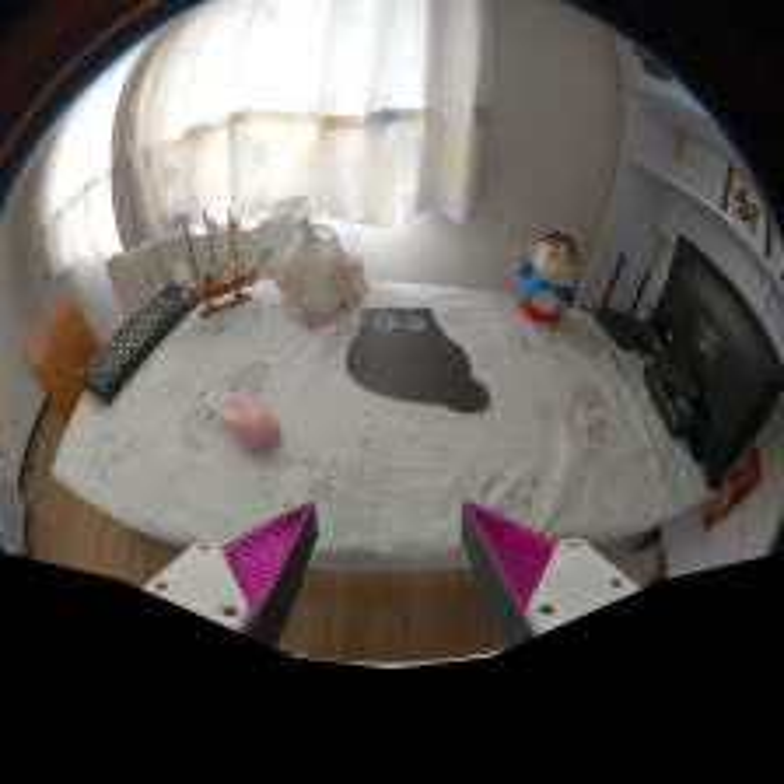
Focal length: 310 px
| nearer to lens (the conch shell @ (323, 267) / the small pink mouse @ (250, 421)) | small pink mouse |
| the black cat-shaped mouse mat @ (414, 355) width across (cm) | 22 |
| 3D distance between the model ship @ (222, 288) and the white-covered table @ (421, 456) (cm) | 53 |
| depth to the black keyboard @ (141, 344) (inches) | 18 |
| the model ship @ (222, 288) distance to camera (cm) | 55 |
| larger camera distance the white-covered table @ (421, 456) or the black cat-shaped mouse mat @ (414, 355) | black cat-shaped mouse mat |
